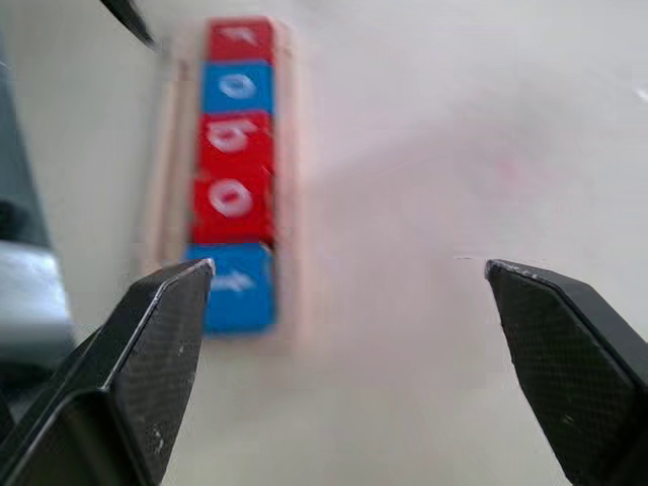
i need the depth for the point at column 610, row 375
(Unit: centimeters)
roughly 5.9 centimeters
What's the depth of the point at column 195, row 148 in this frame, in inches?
roughly 6.8 inches
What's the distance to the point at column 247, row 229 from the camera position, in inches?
roughly 6.0 inches
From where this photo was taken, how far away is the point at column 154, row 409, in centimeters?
roughly 6.5 centimeters
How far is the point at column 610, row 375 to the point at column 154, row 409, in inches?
roughly 2.8 inches
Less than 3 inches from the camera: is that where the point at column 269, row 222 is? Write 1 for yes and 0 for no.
0
